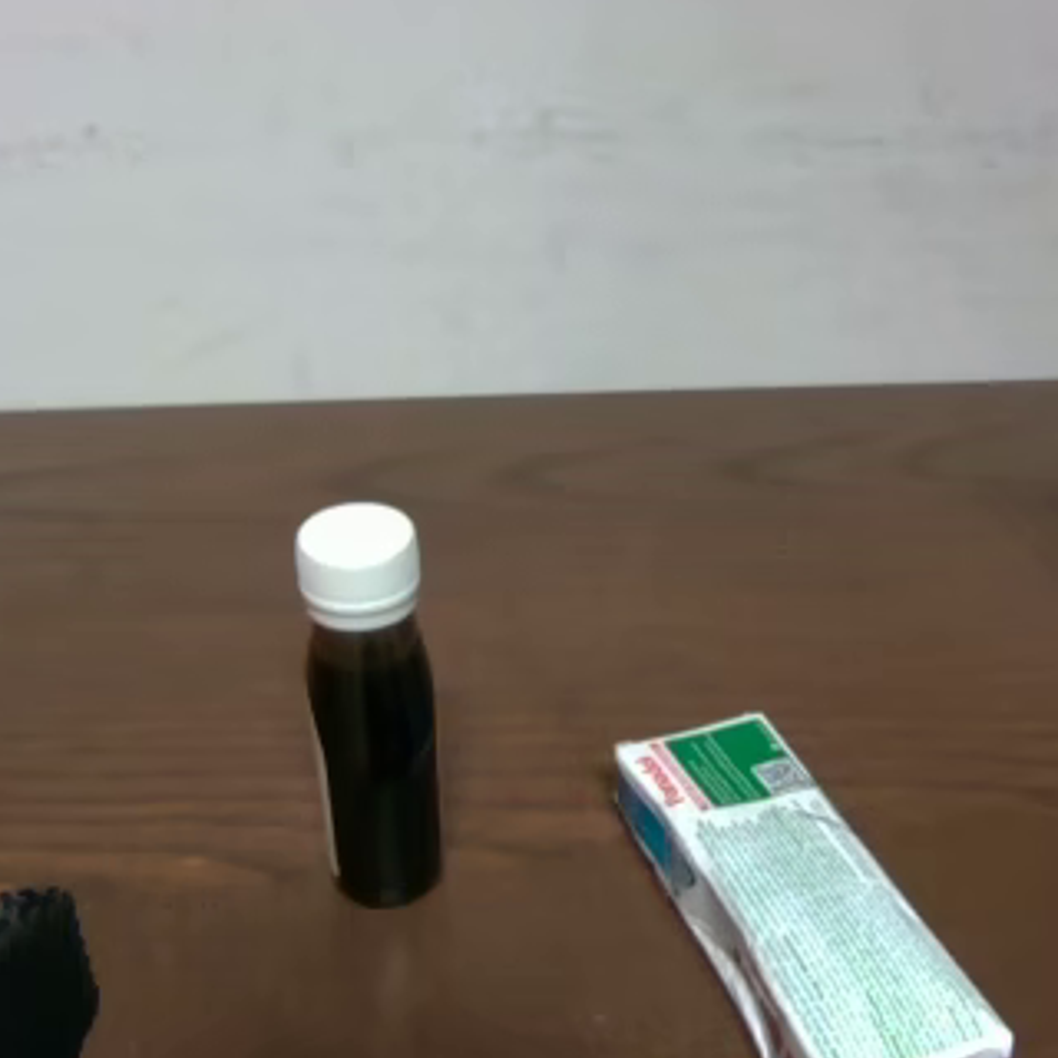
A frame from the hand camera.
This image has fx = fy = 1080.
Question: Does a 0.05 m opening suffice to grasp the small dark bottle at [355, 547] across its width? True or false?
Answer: True.

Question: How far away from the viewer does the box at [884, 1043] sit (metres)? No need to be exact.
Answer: 0.24 m.

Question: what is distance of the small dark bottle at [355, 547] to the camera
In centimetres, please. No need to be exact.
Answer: 26 cm.

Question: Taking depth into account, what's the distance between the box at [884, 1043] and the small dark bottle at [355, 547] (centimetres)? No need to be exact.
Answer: 17 cm.

